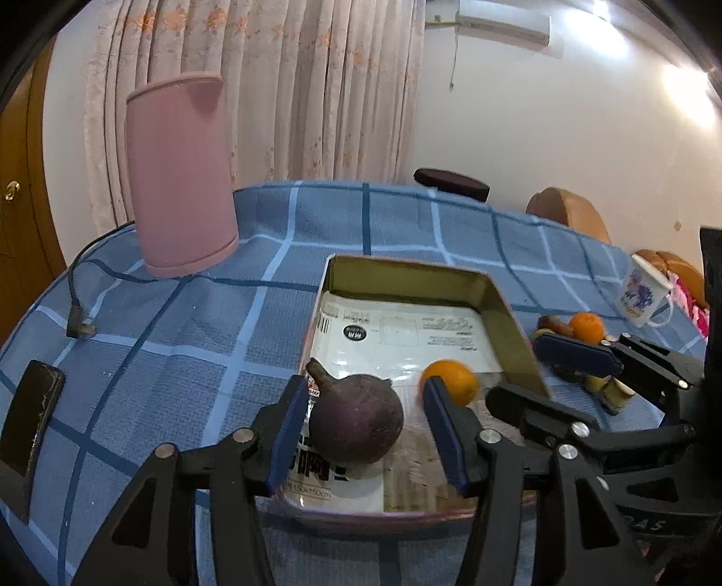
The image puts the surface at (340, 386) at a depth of 123 mm.
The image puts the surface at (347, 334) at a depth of 222 mm.
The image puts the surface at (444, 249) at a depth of 358 mm.
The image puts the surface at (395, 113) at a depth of 1763 mm.
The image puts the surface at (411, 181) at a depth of 2369 mm.
